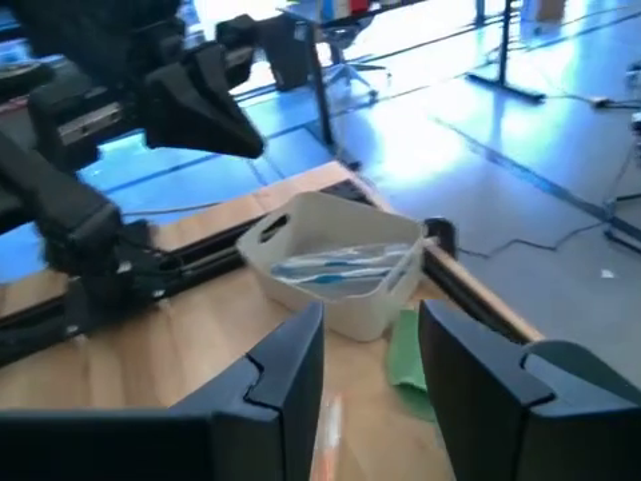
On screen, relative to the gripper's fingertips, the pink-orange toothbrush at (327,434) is lower.
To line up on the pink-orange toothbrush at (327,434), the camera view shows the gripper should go down.
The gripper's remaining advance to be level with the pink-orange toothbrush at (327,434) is 209 millimeters.
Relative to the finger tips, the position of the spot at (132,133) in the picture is higher.
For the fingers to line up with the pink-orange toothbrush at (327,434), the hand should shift 19 millimeters to the left.
